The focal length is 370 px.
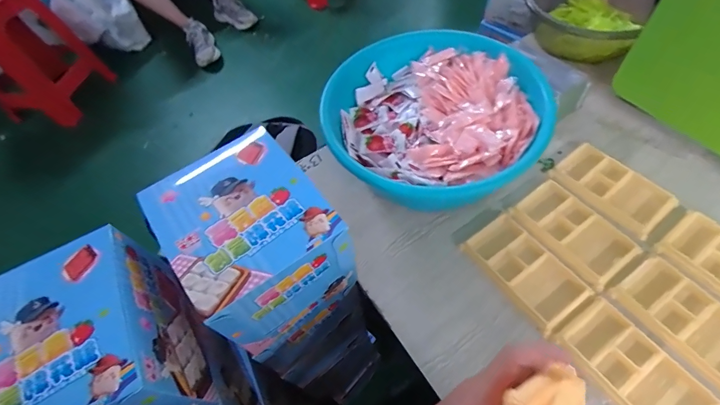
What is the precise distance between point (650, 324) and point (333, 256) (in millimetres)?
347

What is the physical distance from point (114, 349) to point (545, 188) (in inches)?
19.58

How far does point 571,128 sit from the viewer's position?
53.8 centimetres

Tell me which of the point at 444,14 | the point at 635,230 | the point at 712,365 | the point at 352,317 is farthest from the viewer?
the point at 444,14

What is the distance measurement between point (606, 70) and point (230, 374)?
2.354 ft

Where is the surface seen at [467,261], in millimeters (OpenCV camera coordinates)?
(129, 72, 444)

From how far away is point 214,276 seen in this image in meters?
0.321

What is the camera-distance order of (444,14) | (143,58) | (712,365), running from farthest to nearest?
(444,14)
(143,58)
(712,365)

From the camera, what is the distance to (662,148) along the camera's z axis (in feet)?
1.666

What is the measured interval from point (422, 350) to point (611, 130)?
0.421 m

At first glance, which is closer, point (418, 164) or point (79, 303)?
point (79, 303)

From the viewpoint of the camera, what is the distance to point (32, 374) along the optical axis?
0.291 metres

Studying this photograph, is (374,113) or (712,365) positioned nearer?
(712,365)

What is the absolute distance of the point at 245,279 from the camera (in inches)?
12.57

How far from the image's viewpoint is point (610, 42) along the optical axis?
0.577 m

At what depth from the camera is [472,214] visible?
48.6cm

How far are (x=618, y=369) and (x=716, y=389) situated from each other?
0.086 meters

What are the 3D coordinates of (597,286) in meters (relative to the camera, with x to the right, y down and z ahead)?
(0.269, 0.095, 0.411)

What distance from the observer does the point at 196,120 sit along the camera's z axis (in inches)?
67.46

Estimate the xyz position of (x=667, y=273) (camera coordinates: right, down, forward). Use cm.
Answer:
(34.9, 8.1, 41.0)

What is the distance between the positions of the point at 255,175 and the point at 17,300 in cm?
22.6

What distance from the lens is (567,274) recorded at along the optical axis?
42.2 cm
